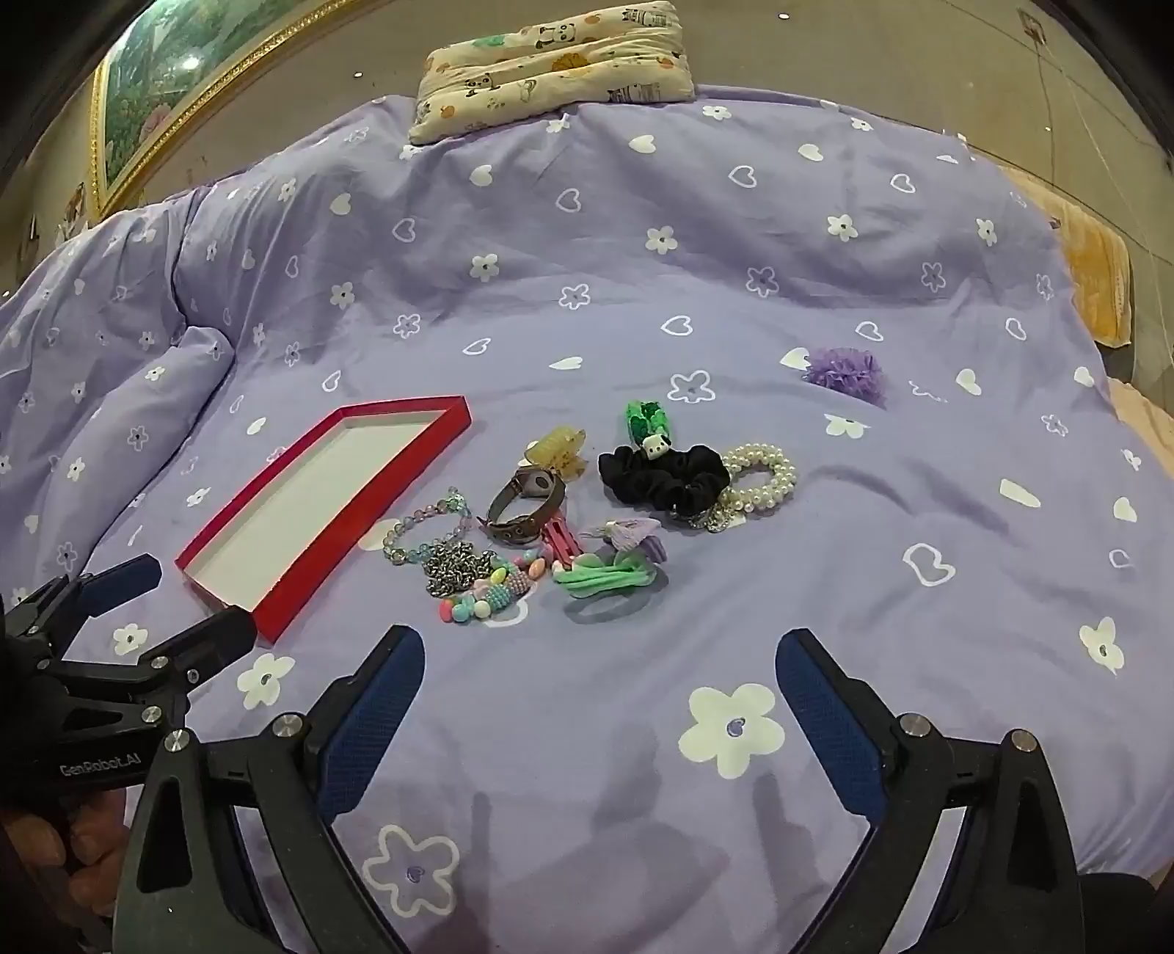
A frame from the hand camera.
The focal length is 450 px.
### Give the 3D coordinates of the empty red box lid relative to the camera origin, in cm, with the axis convention x forward, y right, z up.
(39.9, -13.8, 6.8)

